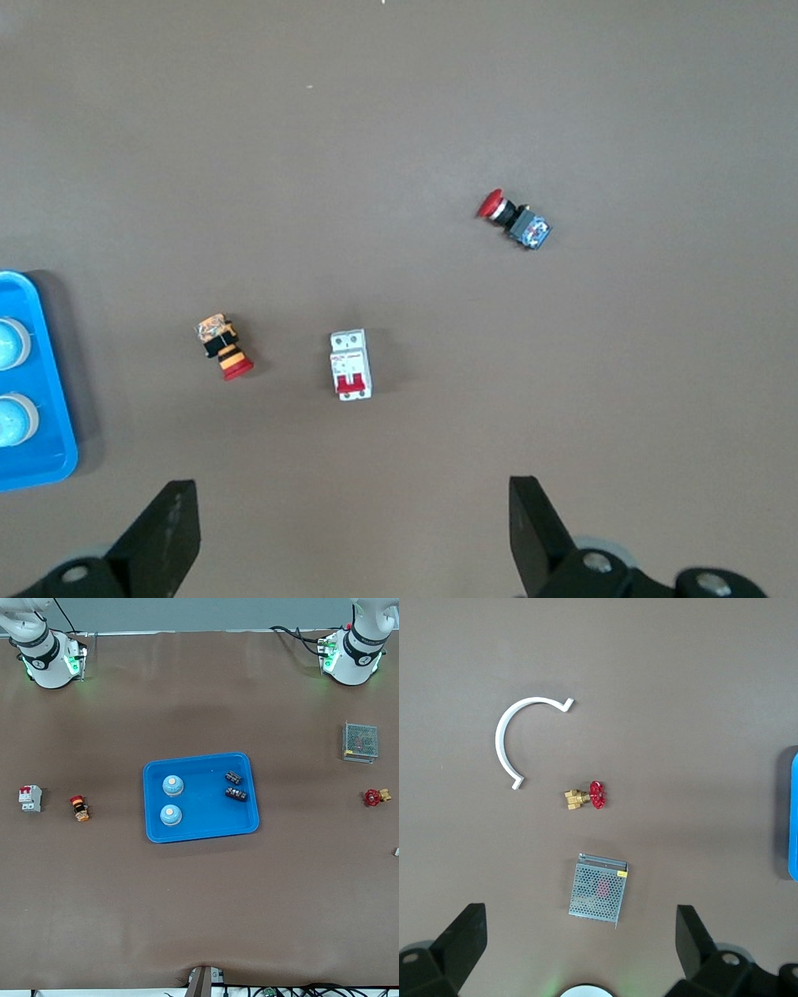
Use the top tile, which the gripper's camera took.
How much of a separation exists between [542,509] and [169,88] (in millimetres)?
640

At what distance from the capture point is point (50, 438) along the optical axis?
0.65m

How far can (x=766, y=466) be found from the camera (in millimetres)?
654

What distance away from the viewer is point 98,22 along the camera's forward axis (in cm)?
59.9

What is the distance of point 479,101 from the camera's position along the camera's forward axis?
607 mm

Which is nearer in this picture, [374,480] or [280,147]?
[280,147]

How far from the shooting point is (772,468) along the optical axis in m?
0.66

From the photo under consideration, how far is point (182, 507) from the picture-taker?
136 mm

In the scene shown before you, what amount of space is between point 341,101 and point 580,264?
0.34m

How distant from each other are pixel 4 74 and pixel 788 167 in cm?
92.4

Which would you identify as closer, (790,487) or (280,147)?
(280,147)

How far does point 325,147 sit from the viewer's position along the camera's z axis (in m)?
0.61

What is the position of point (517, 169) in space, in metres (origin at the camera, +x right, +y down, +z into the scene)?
(0.138, -0.151, 0.616)

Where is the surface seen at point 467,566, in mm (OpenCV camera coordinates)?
(87, 343, 673)

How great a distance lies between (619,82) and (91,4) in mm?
618

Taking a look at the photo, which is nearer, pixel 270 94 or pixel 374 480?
pixel 270 94

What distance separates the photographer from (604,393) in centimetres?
64.6

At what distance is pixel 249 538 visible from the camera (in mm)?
671

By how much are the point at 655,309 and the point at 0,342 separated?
0.78m

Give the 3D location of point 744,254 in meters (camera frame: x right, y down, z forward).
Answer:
(0.407, -0.053, 0.625)

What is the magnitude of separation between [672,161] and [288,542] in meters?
0.66
